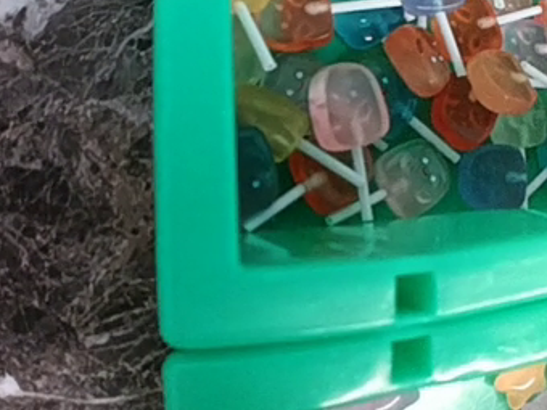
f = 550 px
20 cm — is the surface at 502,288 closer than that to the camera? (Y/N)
Y
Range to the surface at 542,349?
8.5 cm
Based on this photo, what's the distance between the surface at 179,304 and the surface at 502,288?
4.9 cm
